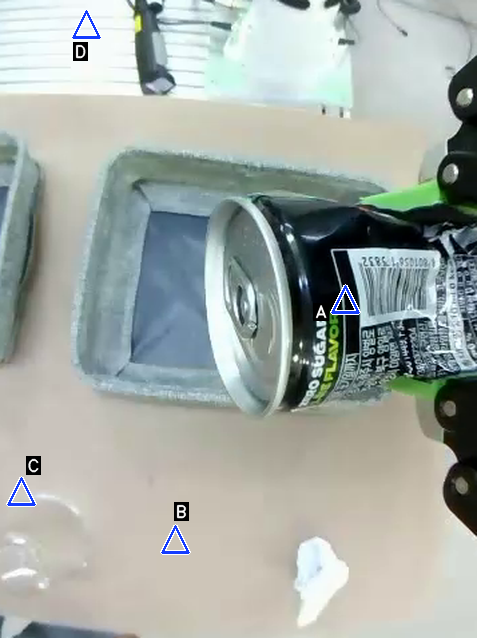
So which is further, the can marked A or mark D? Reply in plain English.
Of the can marked A and mark D, the one sitting further away is mark D.
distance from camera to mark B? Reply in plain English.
Mark B appears at a camera distance of 44.6cm.
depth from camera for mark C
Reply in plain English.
In camera coordinates, mark C has a depth of 43.6cm.
